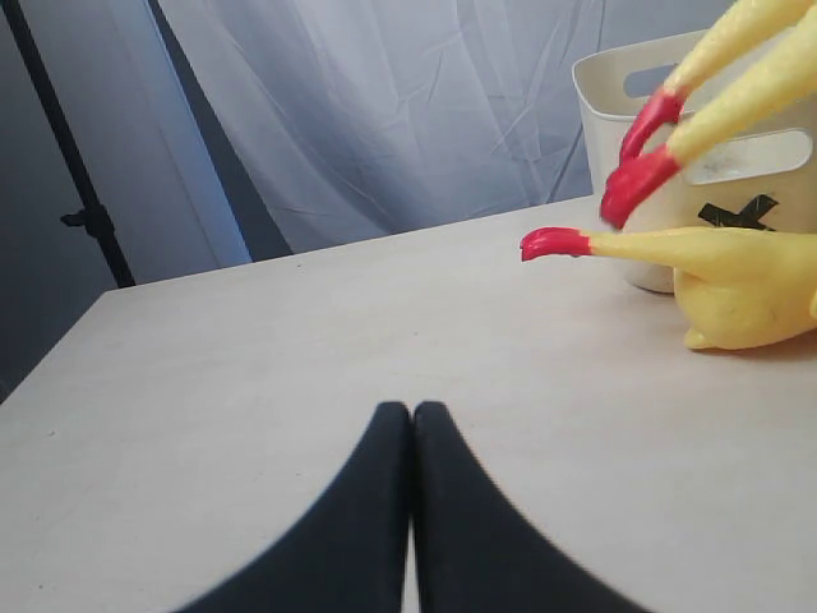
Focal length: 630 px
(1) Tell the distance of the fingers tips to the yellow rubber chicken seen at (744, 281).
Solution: ~13.0 inches.
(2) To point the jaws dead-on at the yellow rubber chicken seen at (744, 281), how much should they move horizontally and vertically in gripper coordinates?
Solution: 7.9 inches to the right; 2.5 inches down.
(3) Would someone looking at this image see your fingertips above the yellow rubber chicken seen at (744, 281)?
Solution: No.
